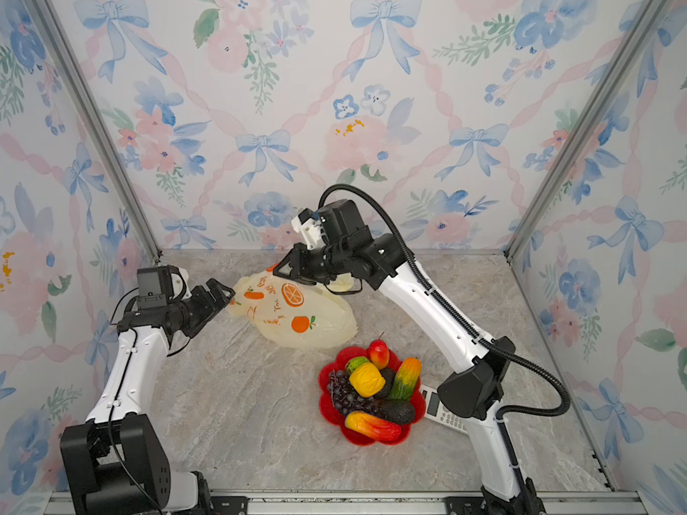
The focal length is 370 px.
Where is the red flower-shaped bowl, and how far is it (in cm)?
(327, 410), 86.6 cm
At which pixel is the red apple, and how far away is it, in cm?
(379, 352), 92.3 cm
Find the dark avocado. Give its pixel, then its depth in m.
(400, 410), 0.829 m
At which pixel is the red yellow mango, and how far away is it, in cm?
(367, 424), 81.0 cm
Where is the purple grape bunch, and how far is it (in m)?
(344, 395), 0.883 m
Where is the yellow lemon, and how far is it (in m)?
(367, 381), 0.833 m
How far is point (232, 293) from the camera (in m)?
0.835
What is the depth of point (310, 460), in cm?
83.1
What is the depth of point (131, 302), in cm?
65.7
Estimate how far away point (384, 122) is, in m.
0.958
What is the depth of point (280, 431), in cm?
87.1
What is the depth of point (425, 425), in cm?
88.2
